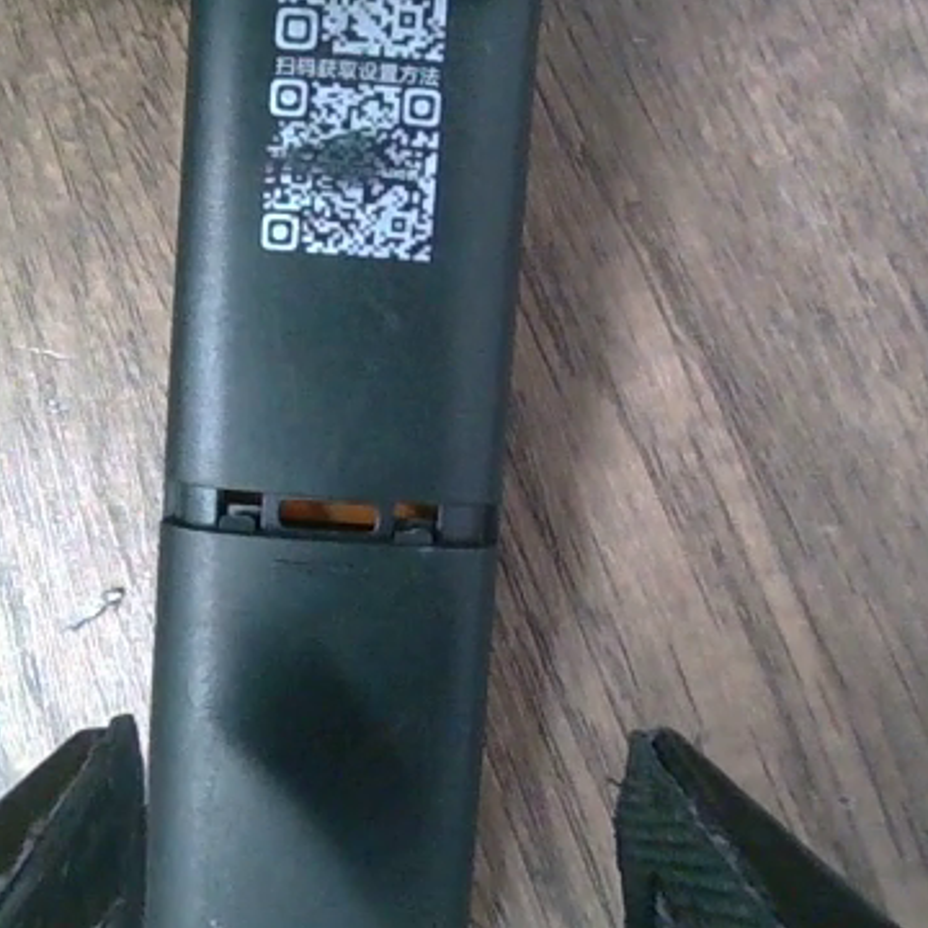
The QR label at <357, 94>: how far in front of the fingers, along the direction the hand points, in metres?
approximately 0.043 metres
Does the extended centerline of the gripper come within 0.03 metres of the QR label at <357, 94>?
no
